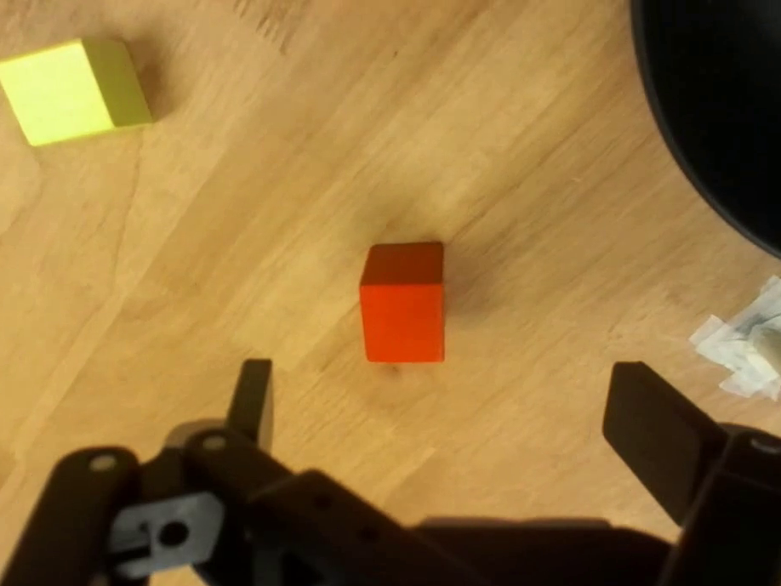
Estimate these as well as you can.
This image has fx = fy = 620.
Input: which way does the orange building block at (403, 269) need to move to get to the black bowl at (750, 62)? left or right? Return JSON.
Output: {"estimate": "right"}
Input: As seen in the frame, should the black bowl at (750, 62) be carried up or down to reach the orange building block at (403, 269)? Return JSON.
Output: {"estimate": "down"}
Input: In this gripper camera view, is the orange building block at (403, 269) narrow enough to fit between fingers that open to 0.5 inches? Return JSON.
Output: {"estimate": false}
